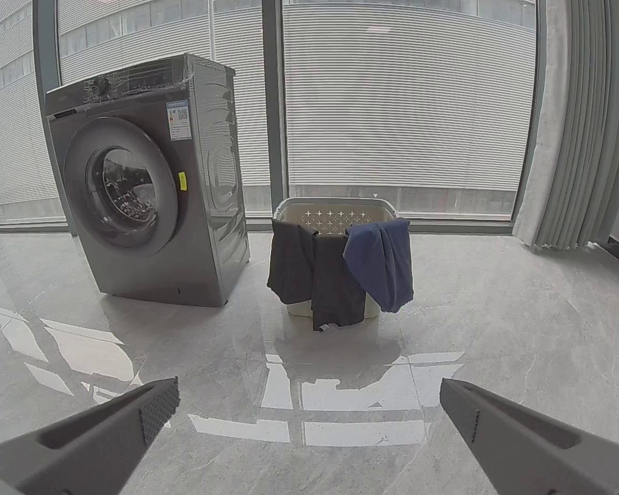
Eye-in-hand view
In camera coordinates, the blue garment near (x=381, y=262) has a depth of 0.760 m.
The spot at pixel (x=427, y=464) appears at a camera distance of 0.503 m.
From the viewpoint, the spot at pixel (x=260, y=21) is farther than the spot at pixel (x=196, y=365) by approximately 0.380 m.
Looking through the camera, the cream laundry basket near (x=328, y=211) is about 1.025 m away.
